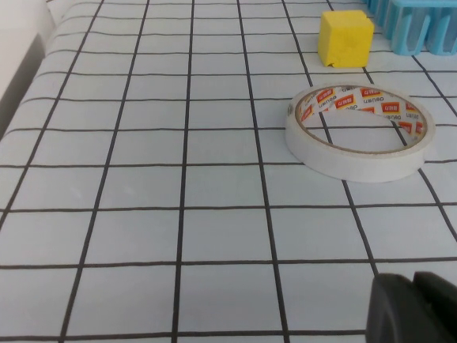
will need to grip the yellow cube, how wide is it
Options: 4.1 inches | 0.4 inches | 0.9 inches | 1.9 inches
1.9 inches
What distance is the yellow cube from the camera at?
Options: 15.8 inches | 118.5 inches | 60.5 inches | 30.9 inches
15.8 inches
